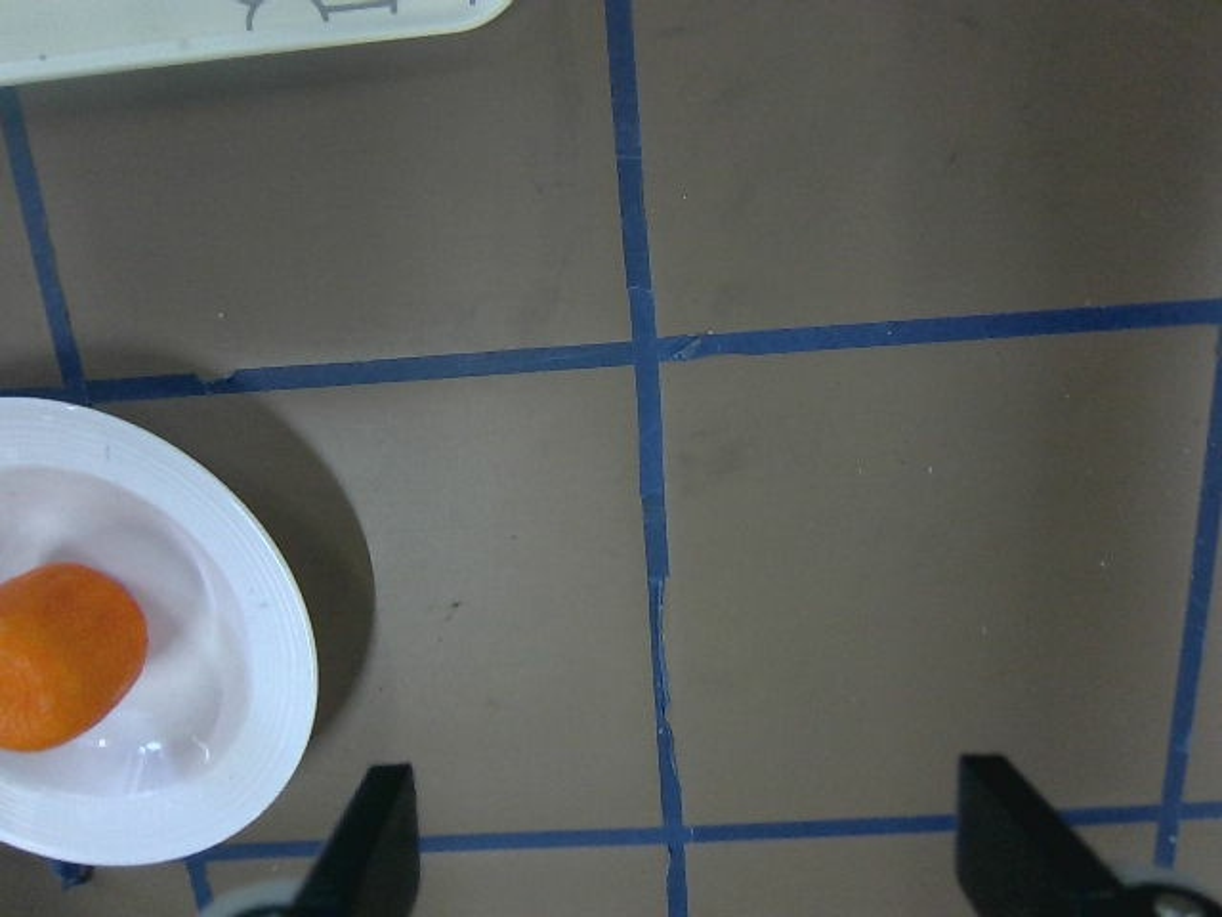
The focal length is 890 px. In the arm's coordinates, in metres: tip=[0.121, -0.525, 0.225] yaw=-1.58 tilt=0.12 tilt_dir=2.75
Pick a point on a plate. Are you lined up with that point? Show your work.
Plate: pixel (205, 740)
Where the gripper would land: (666, 473)
Gap right in the picture ~ -0.216 m
Gap up in the picture ~ -0.122 m
Picture right, in the arm's axes = (cos(yaw), sin(yaw)) = (cos(-1.58), sin(-1.58)) = (-0.009, -1.000)
Picture up, in the arm's axes = (-sin(yaw), cos(yaw)) = (1.000, -0.009)
Move = gap right * picture right + gap up * picture up = -0.216 * (-0.009, -1.000) + (-0.122) * (1.000, -0.009) = (-0.120, 0.217) m
Goal = tip + move = (0.121, -0.525) + (-0.120, 0.217) = (0.001, -0.308) m
Distance to move = sqrt((-0.120)**2 + 0.217**2) = 0.248 m
Lined up (within 0.02 m)? 0.248 >= 0.02, so no
